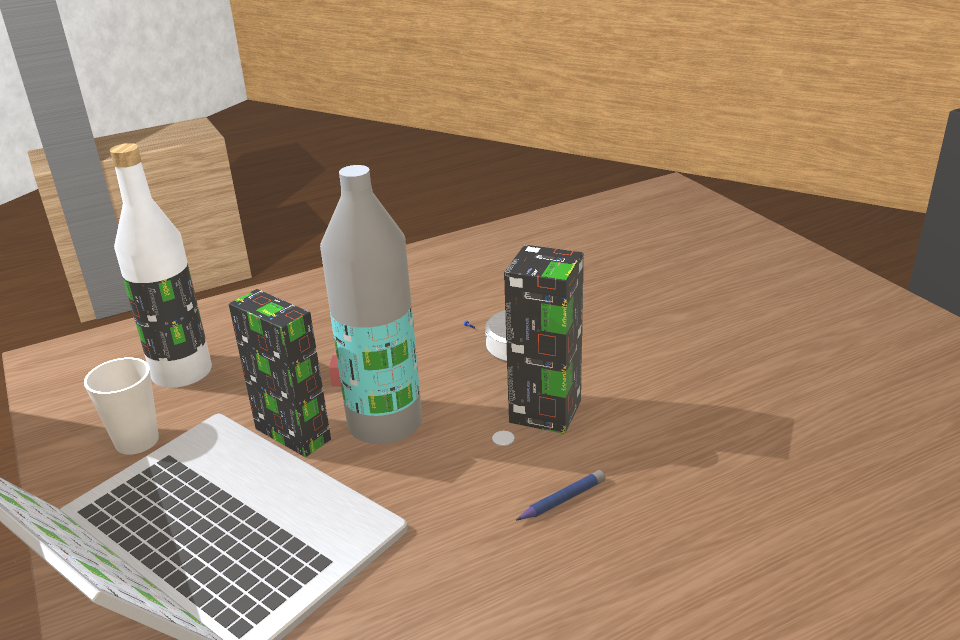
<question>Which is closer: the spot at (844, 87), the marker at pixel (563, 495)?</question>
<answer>The marker at pixel (563, 495).</answer>
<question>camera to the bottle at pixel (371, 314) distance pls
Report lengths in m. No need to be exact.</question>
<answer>0.94 meters.</answer>
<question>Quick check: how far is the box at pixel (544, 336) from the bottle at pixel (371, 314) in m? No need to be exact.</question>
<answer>0.18 meters.</answer>
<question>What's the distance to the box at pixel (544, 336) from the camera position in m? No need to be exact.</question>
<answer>0.97 meters.</answer>
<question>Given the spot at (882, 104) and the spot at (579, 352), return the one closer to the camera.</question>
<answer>The spot at (579, 352).</answer>
